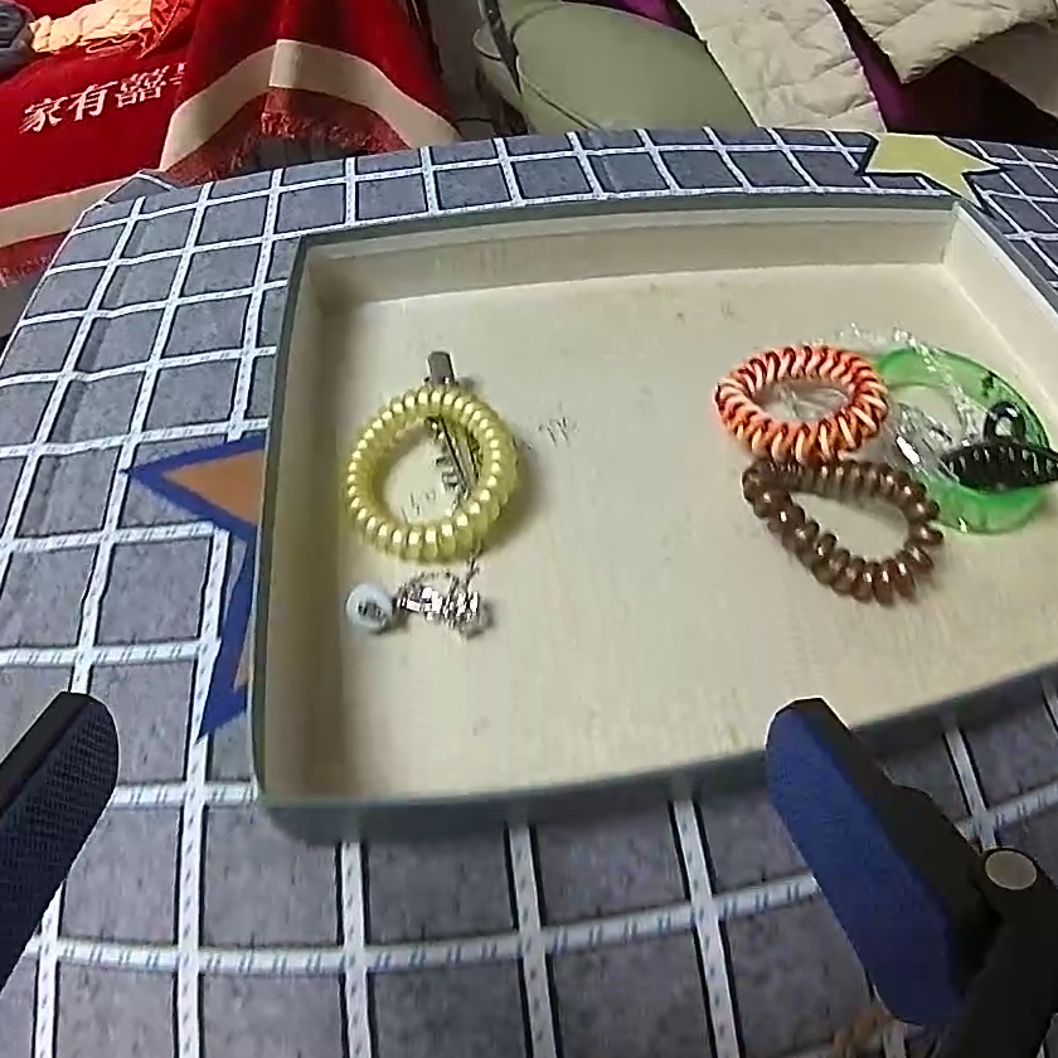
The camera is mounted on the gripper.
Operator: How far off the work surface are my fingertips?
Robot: I'd estimate 2.2 inches.
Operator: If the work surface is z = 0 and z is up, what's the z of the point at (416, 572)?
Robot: Its height is 0.0 inches.
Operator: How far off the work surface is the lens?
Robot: The camera is at 7.0 inches.
